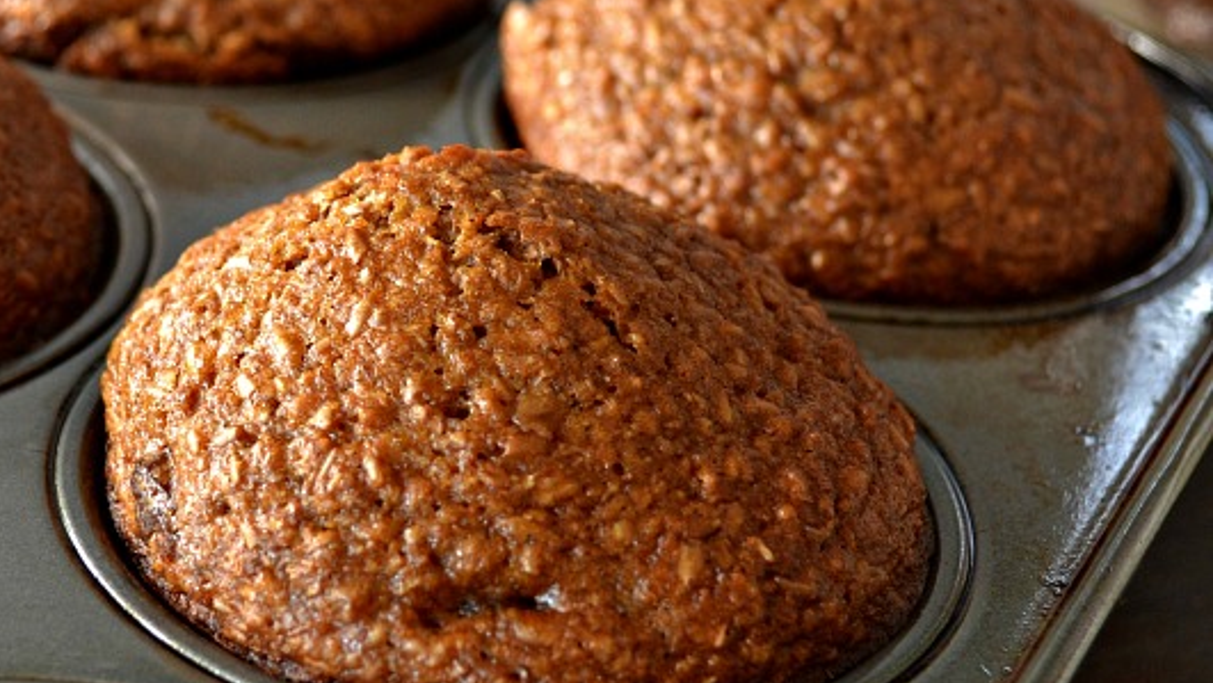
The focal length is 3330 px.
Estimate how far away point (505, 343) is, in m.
0.260
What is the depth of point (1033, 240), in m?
0.312
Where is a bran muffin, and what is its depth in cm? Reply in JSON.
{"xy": [508, 457], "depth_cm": 25.6}
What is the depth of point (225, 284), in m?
0.270
